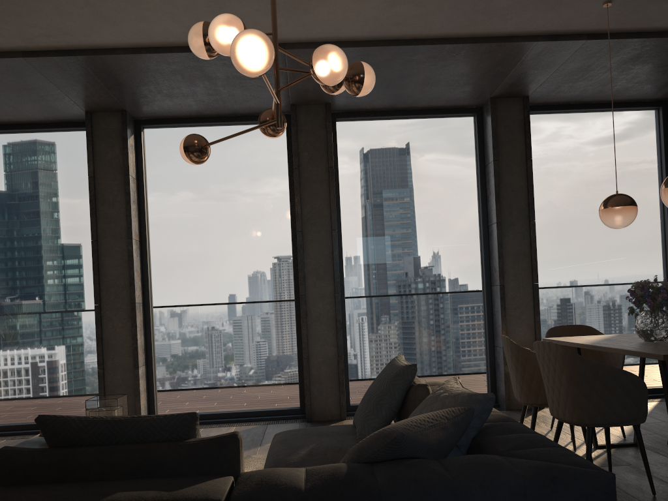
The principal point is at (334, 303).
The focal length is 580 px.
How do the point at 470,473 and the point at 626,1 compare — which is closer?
the point at 470,473

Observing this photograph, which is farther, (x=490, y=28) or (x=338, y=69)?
(x=490, y=28)

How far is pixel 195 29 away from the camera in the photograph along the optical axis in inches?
120

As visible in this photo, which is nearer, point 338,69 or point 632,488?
point 338,69

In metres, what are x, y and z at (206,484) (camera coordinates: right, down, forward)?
(-0.38, 0.54, 1.72)

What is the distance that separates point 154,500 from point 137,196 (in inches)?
179

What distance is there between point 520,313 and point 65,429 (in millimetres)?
4569

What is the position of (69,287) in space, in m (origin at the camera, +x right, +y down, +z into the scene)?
(-2.59, -0.16, 5.64)

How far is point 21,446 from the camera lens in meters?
3.54

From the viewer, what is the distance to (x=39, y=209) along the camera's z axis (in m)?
5.63

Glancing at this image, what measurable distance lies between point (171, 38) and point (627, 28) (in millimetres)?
3374

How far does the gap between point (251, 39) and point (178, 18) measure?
1825 millimetres

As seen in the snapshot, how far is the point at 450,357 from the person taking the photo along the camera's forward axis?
5.80 m

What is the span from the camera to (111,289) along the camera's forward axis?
539cm

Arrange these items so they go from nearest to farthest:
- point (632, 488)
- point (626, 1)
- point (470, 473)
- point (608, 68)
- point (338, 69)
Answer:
point (470, 473) → point (338, 69) → point (632, 488) → point (626, 1) → point (608, 68)

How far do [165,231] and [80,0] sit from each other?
242cm

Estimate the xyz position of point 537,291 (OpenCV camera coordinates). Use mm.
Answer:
(1951, -109, 5532)

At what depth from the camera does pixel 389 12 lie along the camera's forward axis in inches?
154

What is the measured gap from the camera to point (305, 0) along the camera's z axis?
370cm

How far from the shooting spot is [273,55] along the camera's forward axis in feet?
8.04

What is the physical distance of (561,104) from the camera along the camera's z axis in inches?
229

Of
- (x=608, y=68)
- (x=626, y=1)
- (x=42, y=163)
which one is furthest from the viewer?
(x=42, y=163)

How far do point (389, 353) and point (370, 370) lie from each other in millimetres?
249
